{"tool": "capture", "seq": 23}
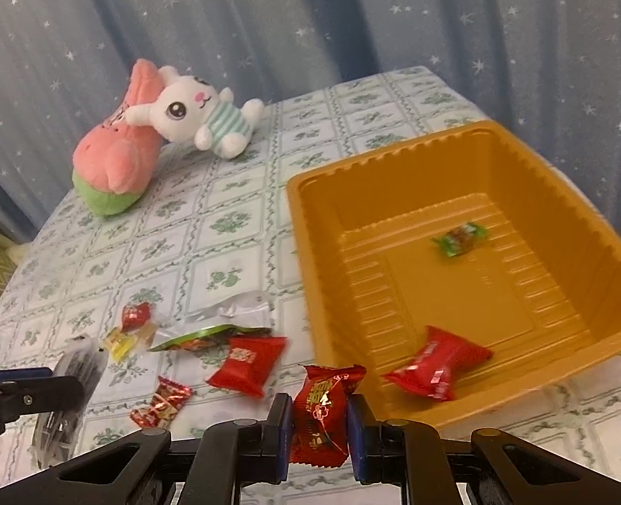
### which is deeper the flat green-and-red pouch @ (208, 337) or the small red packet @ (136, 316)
The small red packet is deeper.

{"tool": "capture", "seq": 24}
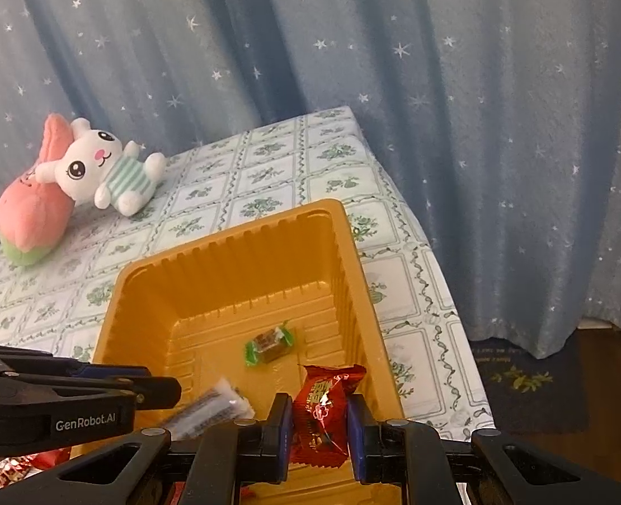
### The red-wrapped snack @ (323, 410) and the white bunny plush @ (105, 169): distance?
568 mm or so.

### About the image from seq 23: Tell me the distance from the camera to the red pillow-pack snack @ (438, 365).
I'd estimate 239 mm.

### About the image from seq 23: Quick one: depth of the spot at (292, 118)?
About 674 mm.

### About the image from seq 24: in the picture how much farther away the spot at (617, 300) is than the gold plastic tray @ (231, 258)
571 mm farther.

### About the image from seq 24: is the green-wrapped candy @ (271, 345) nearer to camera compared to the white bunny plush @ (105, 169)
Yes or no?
yes

